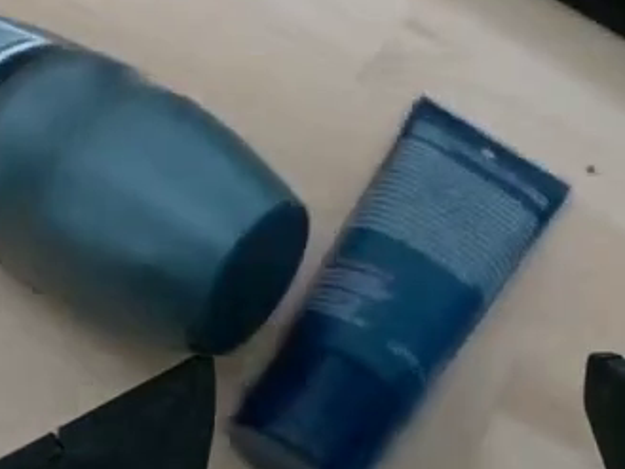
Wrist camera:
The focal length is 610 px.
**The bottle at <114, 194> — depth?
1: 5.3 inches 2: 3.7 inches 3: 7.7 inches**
2

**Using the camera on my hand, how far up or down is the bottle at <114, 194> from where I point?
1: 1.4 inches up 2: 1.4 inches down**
1

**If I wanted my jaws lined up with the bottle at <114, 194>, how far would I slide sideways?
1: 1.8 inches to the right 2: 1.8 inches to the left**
2

